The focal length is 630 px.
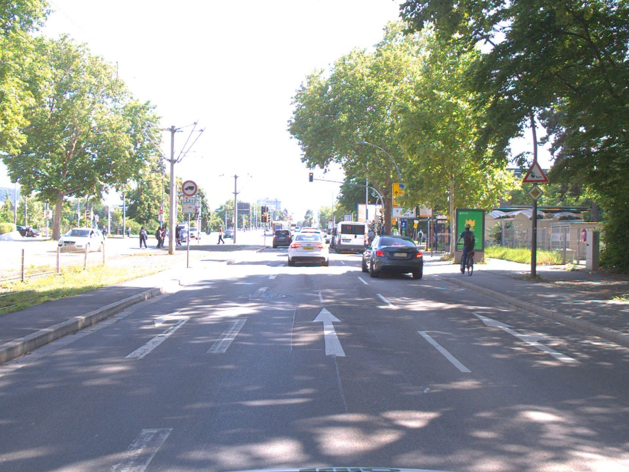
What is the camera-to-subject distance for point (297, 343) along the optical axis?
28.8ft

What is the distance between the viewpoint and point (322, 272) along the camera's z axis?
76.5ft

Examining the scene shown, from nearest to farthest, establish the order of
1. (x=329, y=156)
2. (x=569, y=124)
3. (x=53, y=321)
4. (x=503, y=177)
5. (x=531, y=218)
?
(x=53, y=321), (x=569, y=124), (x=503, y=177), (x=531, y=218), (x=329, y=156)

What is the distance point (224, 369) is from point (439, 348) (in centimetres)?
295

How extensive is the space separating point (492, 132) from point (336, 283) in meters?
7.87

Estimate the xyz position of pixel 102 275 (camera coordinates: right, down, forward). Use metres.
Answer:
(-6.70, 1.18, 20.06)

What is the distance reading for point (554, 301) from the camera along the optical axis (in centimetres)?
1376

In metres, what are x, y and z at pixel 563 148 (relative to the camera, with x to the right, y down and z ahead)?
(9.02, -3.01, 22.94)

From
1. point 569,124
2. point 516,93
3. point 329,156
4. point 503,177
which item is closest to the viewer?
point 516,93

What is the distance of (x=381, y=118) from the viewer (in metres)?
50.2

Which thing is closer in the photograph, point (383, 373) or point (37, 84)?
point (383, 373)

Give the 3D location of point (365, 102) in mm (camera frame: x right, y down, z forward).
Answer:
(4522, -11273, 56118)

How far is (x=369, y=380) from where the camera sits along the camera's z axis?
21.5ft

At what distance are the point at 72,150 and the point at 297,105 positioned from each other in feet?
70.3

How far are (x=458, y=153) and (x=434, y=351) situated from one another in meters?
23.8

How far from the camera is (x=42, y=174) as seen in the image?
58.7 metres

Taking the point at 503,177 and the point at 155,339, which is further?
the point at 503,177

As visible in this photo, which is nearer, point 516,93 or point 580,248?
point 516,93

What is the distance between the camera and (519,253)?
108 feet

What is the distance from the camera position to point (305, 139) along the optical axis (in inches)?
2043

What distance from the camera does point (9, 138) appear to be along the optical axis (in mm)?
33853

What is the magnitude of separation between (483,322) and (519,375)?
4111 mm

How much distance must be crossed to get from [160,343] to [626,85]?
1930 centimetres
